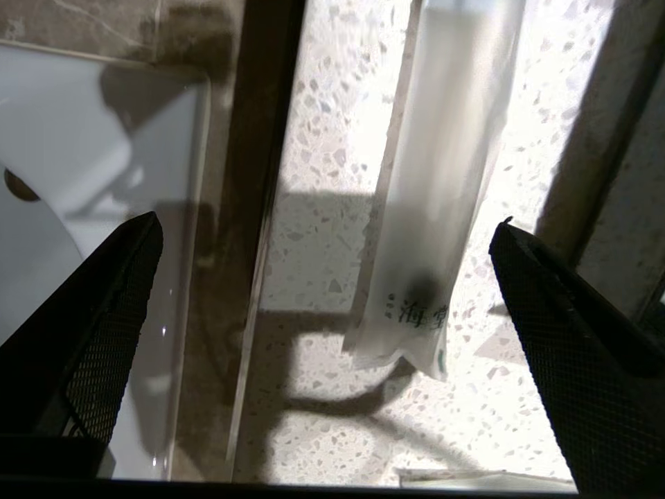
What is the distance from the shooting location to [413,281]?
0.166m

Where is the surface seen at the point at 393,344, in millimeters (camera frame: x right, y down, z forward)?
(24, 37, 178)

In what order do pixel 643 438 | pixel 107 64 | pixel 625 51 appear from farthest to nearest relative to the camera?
1. pixel 107 64
2. pixel 625 51
3. pixel 643 438

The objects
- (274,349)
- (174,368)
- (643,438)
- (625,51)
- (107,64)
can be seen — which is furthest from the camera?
(174,368)

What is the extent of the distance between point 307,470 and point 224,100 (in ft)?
1.002

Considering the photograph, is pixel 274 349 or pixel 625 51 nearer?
pixel 625 51

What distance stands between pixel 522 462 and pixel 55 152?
1.331 ft

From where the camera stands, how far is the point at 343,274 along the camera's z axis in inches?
6.95

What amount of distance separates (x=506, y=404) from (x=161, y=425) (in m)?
0.380

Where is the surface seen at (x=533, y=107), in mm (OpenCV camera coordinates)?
(65, -46, 154)

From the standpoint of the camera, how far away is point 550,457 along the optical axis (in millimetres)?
204

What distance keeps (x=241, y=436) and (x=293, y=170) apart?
121mm

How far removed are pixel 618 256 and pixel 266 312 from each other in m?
0.128

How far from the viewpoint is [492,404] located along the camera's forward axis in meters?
0.197

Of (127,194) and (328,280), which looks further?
(127,194)

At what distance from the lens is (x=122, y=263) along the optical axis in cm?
9.4

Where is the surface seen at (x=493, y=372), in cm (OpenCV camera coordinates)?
(6.6, 5.1, 19.2)

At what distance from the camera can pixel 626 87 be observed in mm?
152

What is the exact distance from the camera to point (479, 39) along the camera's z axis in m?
0.139

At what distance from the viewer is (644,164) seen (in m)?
0.156

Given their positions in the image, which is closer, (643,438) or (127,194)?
(643,438)

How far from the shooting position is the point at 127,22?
0.367 meters

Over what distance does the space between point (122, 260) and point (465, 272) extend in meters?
0.127
